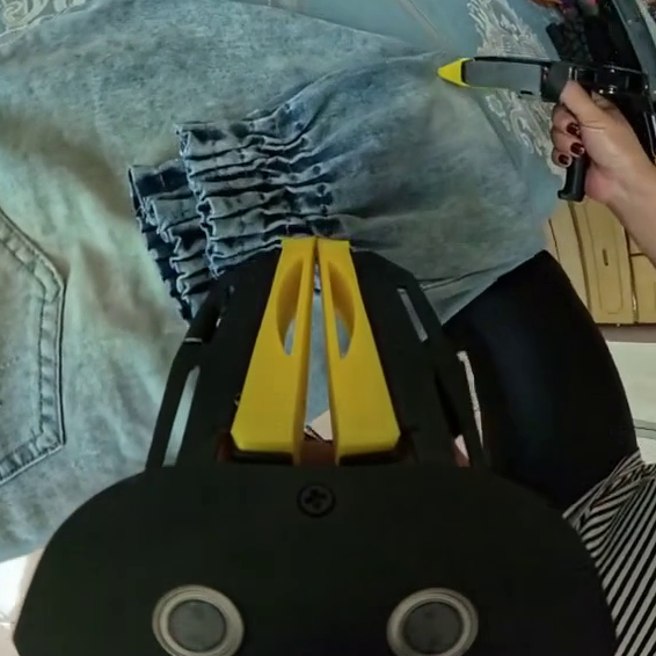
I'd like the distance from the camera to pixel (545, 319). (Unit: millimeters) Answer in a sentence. Relative to the camera, pixel (545, 319) sits at a depth of 409 mm.
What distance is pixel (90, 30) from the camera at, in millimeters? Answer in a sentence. Seen from the camera, pixel (90, 30) lies at a depth of 151 mm.
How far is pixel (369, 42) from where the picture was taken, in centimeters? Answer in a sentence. Relative to the camera, pixel (369, 42) sits at a depth of 29.7 cm.
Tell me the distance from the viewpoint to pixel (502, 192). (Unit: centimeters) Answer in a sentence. In this image, the depth of pixel (502, 192) is roughly 38.1 cm.
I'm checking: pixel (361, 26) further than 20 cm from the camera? yes
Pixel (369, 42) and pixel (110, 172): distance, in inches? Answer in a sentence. The direct distance between pixel (369, 42) and pixel (110, 172) works out to 13.5 in.
